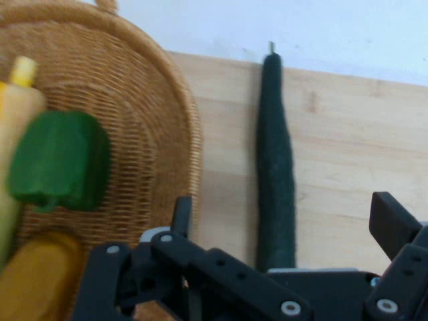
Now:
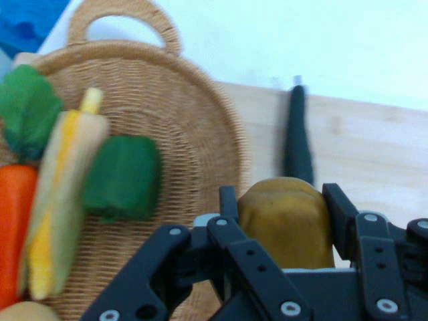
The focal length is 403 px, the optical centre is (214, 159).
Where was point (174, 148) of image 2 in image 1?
[125, 128]
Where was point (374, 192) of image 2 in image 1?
[357, 178]
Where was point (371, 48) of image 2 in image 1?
[357, 14]
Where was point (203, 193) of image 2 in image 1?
[158, 180]
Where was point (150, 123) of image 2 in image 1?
[97, 99]
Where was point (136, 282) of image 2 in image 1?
on the gripper
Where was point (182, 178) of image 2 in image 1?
[134, 163]
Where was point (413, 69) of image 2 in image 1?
[405, 38]
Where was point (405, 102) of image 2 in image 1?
[395, 76]
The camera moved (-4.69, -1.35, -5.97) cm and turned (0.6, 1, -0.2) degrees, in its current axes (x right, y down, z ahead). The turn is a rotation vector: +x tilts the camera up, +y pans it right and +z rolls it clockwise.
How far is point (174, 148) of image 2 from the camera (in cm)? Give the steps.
Match in image 1: (125, 128)
Lens distortion: small
Corrected for the turn = (125, 128) rotated by (-0.6, -1, 0.2) degrees = (118, 132)
Parallax in x = 118 - 174 = -56 px
Pixels from centre = 118 - 214 = -96 px
Depth = (focal length * move right - pixels from centre * move ahead) / parallax = (403 * (-4.69) - (-96) * (-5.97)) / (-56) = (-1890.07 - 573.12) / (-56) = -2463.19 / (-56) = 44.0 cm
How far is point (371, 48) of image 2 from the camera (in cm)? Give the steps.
Match in image 1: (357, 14)
Lens distortion: small
Corrected for the turn = (357, 14) rotated by (-0.6, -1, 0.2) degrees = (349, 20)
Parallax in y = 20 - 48 = -28 px
Pixels from centre = 20 - 159 = -139 px
Depth = (focal length * move down - pixels from centre * move ahead) / parallax = (403 * (-1.35) - (-139) * (-5.97)) / (-28) = (-544.05 - 829.83) / (-28) = -1373.88 / (-28) = 49.1 cm
